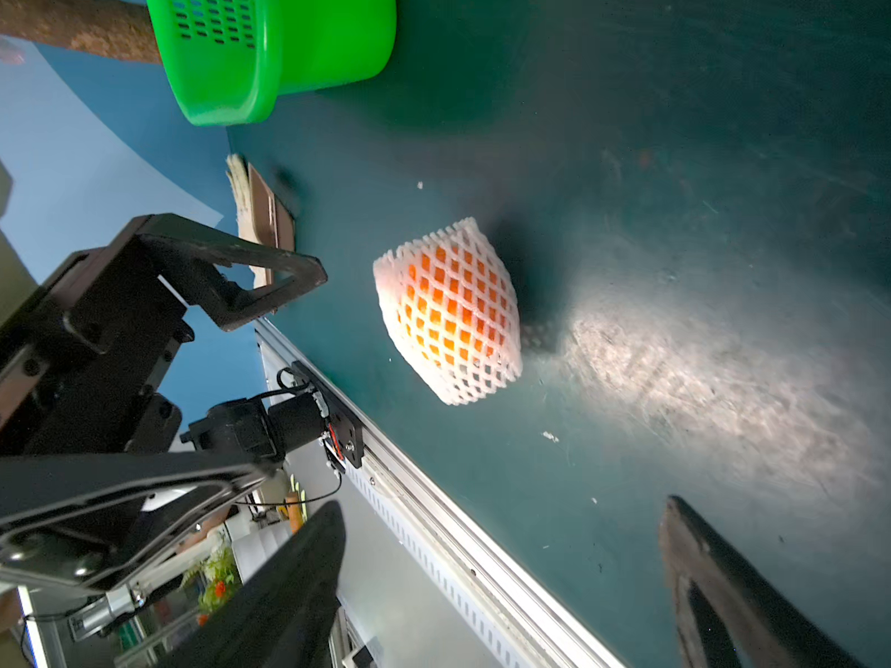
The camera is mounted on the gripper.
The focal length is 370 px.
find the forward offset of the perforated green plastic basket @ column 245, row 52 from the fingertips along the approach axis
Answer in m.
Approximately 0.332 meters.
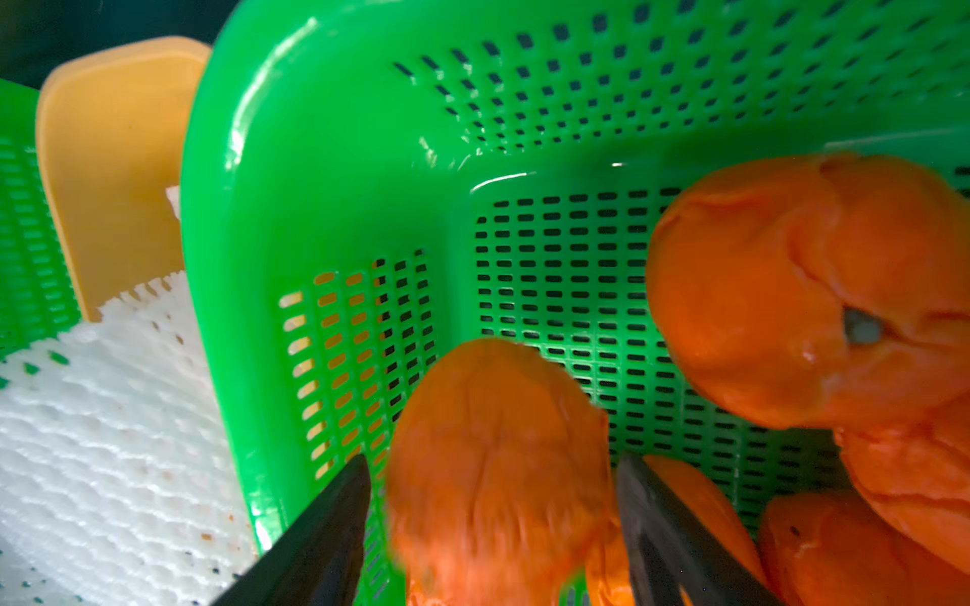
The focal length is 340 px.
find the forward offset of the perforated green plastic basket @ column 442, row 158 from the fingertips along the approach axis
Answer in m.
Approximately 0.073 meters.
